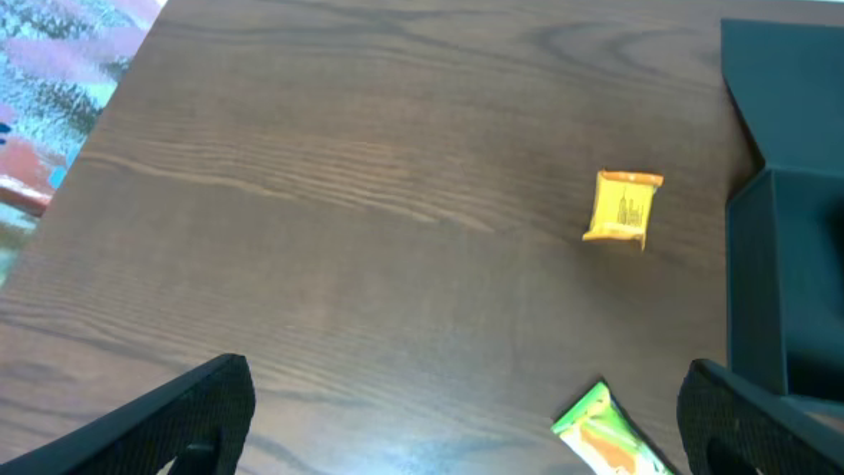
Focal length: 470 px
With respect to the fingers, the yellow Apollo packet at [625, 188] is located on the right.
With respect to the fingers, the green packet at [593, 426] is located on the right.
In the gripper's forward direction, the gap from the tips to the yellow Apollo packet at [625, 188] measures 34 cm.
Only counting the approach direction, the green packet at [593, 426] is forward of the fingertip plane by 19 cm.
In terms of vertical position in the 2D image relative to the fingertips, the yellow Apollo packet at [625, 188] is further up.
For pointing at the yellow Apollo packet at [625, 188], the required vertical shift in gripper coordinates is down.
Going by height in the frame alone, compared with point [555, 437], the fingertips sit higher.
